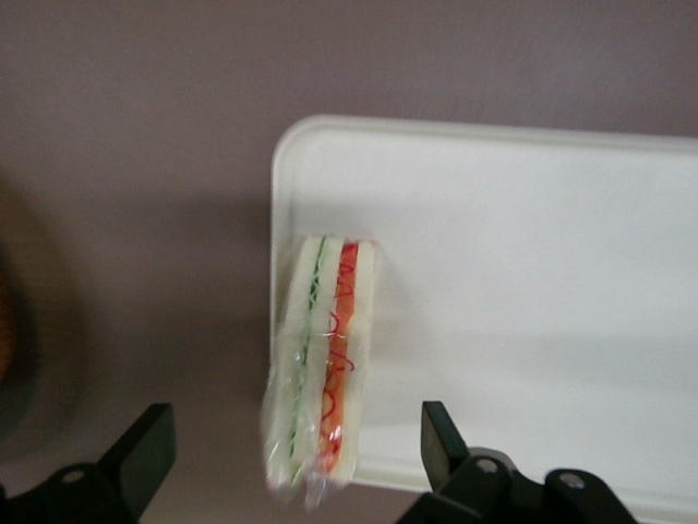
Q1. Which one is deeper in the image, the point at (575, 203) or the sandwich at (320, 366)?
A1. The point at (575, 203)

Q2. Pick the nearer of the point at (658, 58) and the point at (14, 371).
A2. The point at (658, 58)

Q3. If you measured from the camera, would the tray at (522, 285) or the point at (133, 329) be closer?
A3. The tray at (522, 285)

